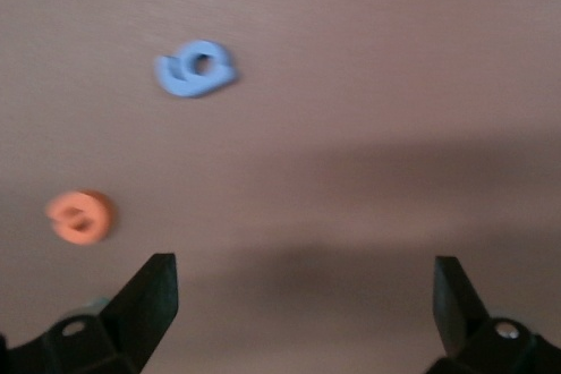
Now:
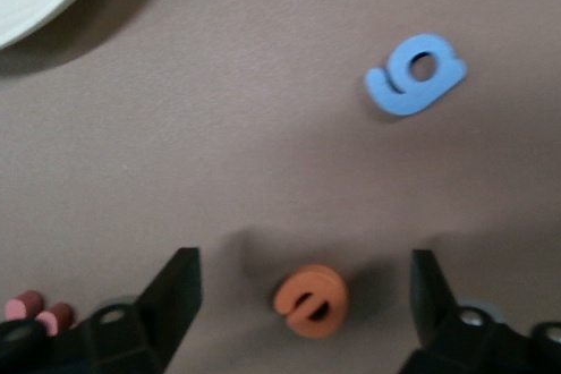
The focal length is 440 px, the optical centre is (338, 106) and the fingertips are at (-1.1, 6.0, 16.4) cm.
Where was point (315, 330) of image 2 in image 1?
[79, 237]
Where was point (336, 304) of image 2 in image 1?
[100, 221]
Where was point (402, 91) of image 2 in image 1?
[182, 78]
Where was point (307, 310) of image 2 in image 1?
[73, 222]
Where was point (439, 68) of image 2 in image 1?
[213, 69]
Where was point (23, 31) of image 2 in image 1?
out of view
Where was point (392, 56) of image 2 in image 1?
[179, 49]
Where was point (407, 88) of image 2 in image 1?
[186, 77]
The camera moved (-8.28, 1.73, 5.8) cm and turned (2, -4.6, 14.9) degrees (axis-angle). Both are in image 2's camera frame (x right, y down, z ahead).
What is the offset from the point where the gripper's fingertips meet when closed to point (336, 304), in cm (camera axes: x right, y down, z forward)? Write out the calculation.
In image 1: (100, 221)
Lens distortion: small
Without the rotation = (100, 221) rotated by (-2, 4.6, -14.9) degrees = (179, 285)
Parallax in x = 179 - 336 = -157 px
Pixels from centre = 179 - 338 = -159 px
Depth = (focal length * move right - pixels from centre * move ahead) / parallax = (440 * (-8.28) - (-159) * 5.8) / (-157) = (-3643.2 - (-922.2)) / (-157) = -2721 / (-157) = 17.3 cm
Right of the camera = (x - centre x) * depth / focal length = (336 - 338) * 17.3 / 440 = -0.1 cm
Down from the camera = (y - centre y) * depth / focal length = (304 - 106) * 17.3 / 440 = 7.8 cm
Offset = (right, down, depth) - fingertips = (-0.1, 7.8, 17.3) - (-1.1, 6.0, 16.4) = (1.0, 1.8, 0.9) cm
Between the fingers? no
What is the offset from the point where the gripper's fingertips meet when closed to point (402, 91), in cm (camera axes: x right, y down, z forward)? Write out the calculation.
In image 1: (182, 78)
Lens distortion: small
Without the rotation = (182, 78) rotated by (-2, 4.6, -14.9) degrees = (220, 129)
Parallax in x = 220 - 402 = -182 px
Pixels from centre = 220 - 338 = -118 px
Depth = (focal length * move right - pixels from centre * move ahead) / parallax = (440 * (-8.28) - (-118) * 5.8) / (-182) = (-3643.2 - (-684.4)) / (-182) = -2958.8 / (-182) = 16.3 cm
Right of the camera = (x - centre x) * depth / focal length = (402 - 338) * 16.3 / 440 = 2.4 cm
Down from the camera = (y - centre y) * depth / focal length = (91 - 106) * 16.3 / 440 = -0.6 cm
Offset = (right, down, depth) - fingertips = (2.4, -0.6, 16.3) - (-1.1, 6.0, 16.4) = (3.5, -6.6, -0.1) cm
Between the fingers? no
